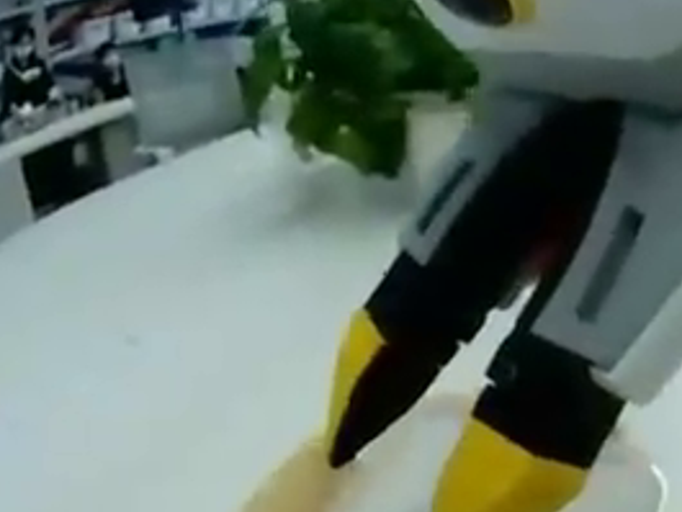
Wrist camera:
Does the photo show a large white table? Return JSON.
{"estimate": true}
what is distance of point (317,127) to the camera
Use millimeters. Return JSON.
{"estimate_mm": 631}
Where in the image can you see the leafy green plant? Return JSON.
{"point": [353, 63]}
